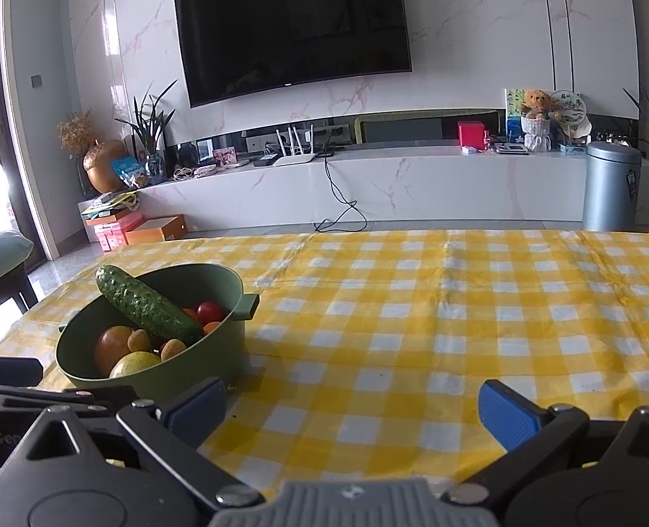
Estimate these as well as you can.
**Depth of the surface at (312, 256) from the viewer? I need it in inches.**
23.1 in

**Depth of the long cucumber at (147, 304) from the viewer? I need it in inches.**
13.7 in

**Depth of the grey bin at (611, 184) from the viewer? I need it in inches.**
48.4 in

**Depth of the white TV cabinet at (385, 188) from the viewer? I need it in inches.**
69.9 in

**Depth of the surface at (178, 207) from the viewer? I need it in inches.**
84.3 in

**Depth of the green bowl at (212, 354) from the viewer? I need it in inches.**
11.6 in

